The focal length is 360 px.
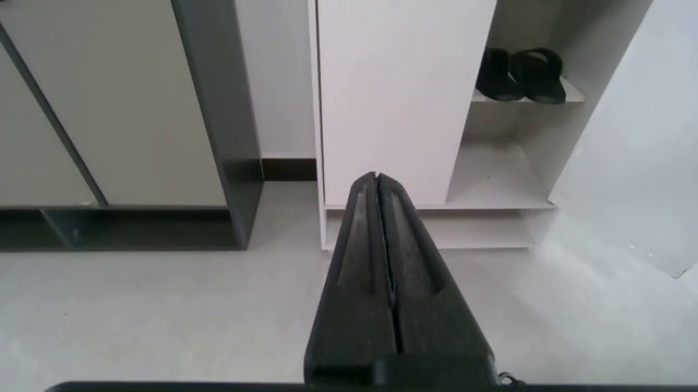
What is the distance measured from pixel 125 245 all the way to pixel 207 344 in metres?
0.309

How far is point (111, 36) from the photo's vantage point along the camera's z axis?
1.615ft

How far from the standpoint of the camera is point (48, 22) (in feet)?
1.584

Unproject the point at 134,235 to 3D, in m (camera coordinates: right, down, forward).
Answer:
(-0.463, 0.077, 0.790)

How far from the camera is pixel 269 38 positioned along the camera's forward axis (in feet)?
2.508

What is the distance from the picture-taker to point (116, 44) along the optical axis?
1.637ft

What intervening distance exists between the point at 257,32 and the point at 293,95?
154 mm

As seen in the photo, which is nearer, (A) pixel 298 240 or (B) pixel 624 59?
(B) pixel 624 59

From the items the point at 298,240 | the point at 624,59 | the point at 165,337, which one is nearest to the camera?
the point at 624,59

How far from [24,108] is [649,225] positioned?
102.5 centimetres

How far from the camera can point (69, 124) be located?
23.06 inches

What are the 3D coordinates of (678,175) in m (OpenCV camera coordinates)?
(0.498, -0.037, 0.533)

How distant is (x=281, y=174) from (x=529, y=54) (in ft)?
2.121

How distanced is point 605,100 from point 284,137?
675 millimetres

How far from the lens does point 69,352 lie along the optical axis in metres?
0.646

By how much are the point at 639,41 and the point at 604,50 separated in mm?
76

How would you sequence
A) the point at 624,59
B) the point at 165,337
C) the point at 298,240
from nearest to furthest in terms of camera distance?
the point at 624,59 → the point at 165,337 → the point at 298,240

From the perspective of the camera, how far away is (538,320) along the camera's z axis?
2.320 ft

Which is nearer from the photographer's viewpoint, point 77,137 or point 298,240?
point 77,137

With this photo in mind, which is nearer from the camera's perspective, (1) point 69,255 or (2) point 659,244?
(2) point 659,244

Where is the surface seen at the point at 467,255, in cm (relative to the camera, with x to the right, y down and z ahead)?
(27.5, 12.4, 81.3)

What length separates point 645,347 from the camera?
0.673 metres

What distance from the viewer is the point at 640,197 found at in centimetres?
58.7
